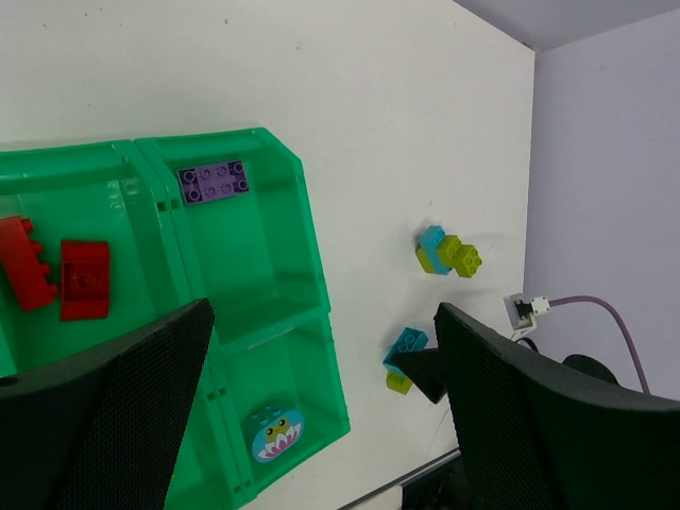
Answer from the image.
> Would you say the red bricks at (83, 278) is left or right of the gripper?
I'm going with left.
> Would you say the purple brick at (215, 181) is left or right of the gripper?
I'm going with left.
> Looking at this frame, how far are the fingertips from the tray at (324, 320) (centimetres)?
Approximately 24.7 centimetres.
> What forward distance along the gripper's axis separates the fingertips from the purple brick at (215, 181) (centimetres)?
Estimated 20.9 centimetres.
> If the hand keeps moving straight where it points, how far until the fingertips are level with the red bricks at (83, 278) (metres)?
0.102 metres in the pointing direction.
